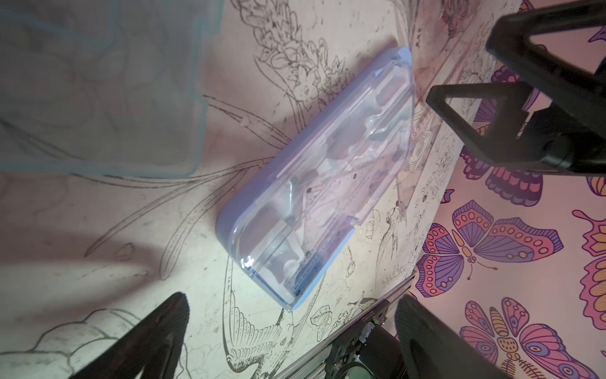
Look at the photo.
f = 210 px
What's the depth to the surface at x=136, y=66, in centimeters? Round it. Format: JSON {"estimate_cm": 8}
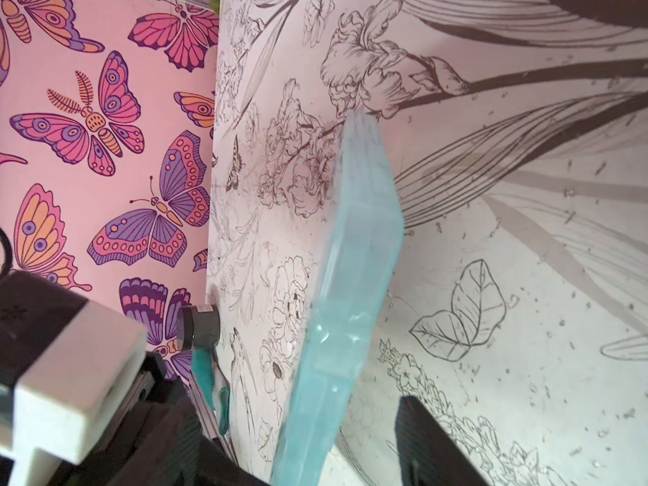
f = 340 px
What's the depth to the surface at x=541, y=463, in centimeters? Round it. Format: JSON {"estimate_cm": 16}
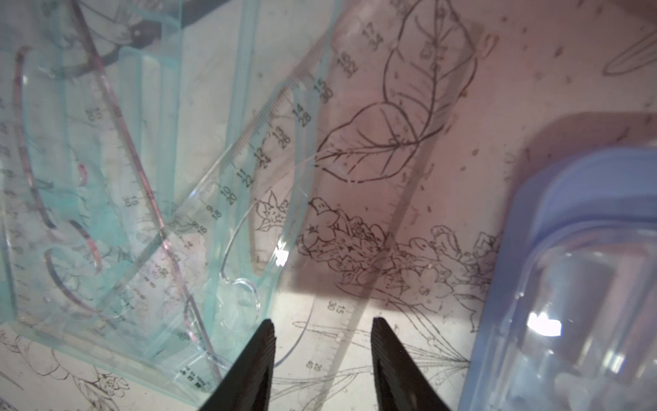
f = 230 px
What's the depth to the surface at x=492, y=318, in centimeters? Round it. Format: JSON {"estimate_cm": 9}
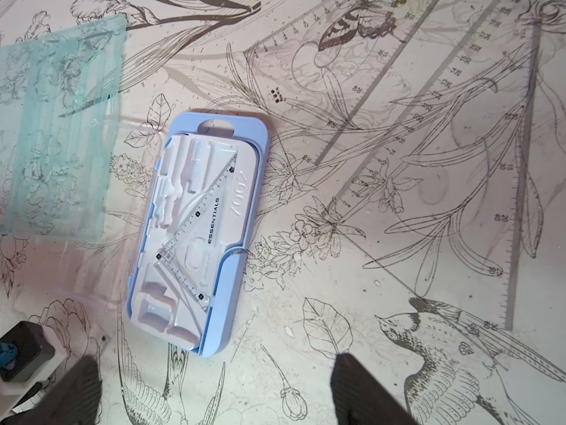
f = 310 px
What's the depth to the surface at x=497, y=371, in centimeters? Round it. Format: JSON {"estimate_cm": 24}
